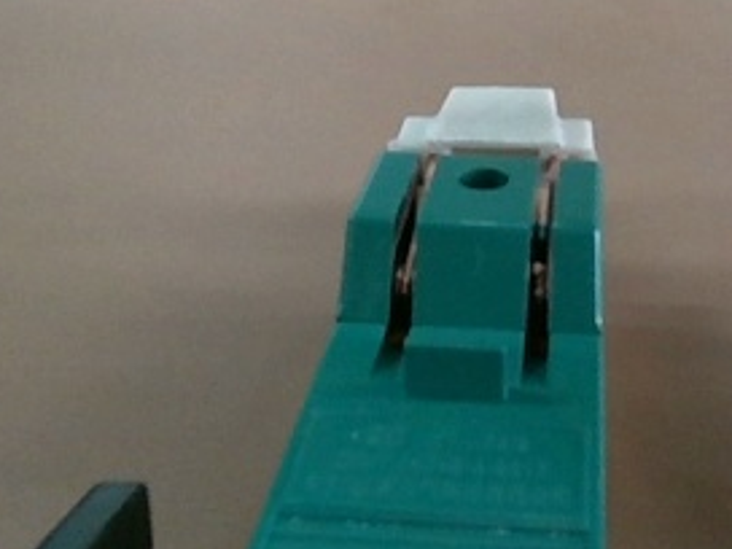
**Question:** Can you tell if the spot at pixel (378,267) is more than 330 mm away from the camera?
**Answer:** No.

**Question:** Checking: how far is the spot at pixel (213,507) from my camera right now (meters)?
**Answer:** Around 0.187 m.

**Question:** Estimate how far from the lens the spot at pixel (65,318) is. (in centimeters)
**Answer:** Around 24.2 cm.

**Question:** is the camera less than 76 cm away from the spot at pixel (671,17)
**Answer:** Yes.

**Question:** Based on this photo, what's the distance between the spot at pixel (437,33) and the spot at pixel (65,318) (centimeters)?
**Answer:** Around 21.9 cm.

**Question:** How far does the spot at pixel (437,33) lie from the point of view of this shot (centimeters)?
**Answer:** Around 41.0 cm.

